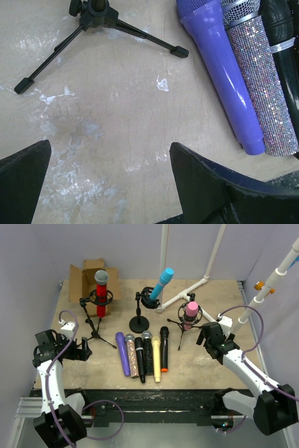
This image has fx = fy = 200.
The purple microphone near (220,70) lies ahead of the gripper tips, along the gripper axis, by one hundred twenty-five millimetres.
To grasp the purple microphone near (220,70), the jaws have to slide right.
